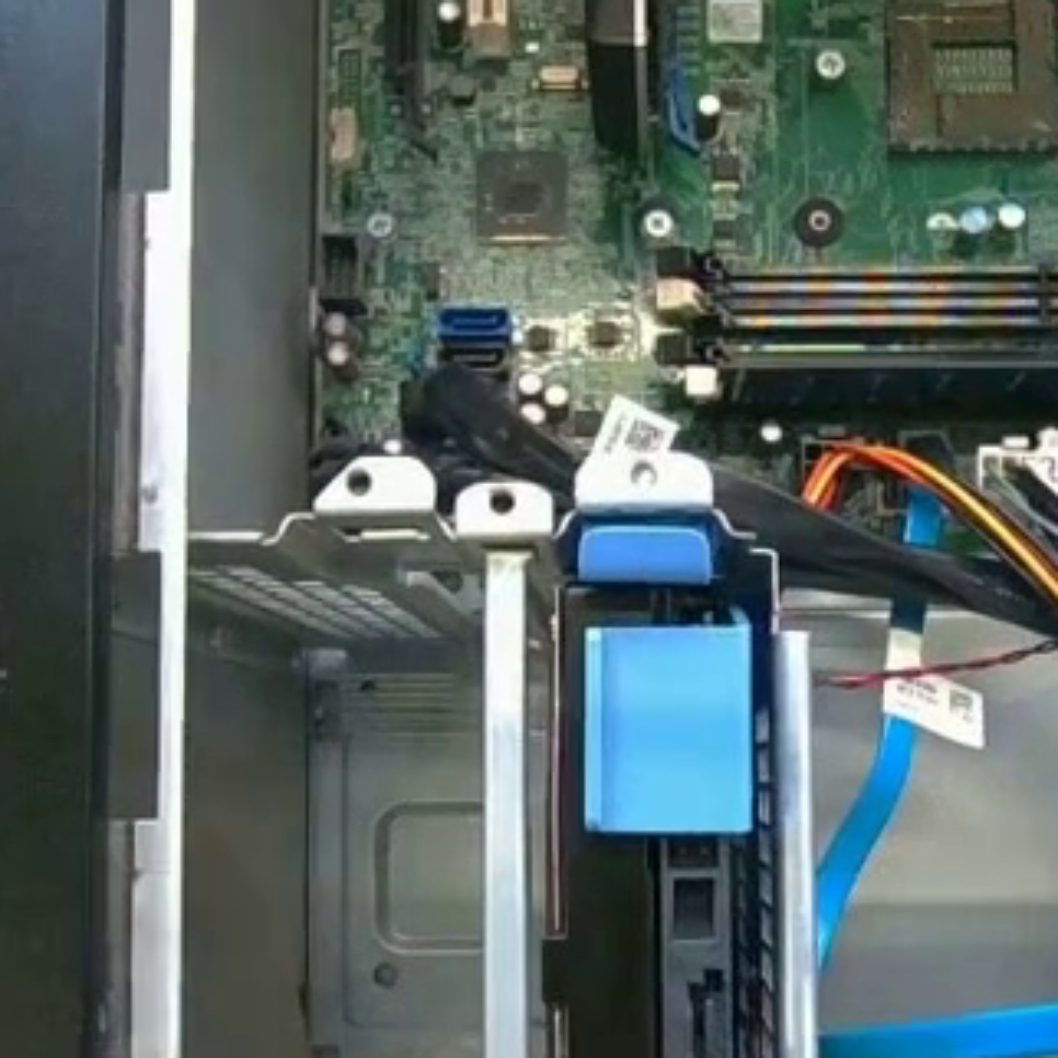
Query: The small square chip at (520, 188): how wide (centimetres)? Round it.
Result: 2 centimetres
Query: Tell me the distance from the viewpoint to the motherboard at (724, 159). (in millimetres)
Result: 314 millimetres
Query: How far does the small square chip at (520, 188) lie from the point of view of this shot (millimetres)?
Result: 315 millimetres
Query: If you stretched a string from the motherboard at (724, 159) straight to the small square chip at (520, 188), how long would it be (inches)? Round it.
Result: 2 inches
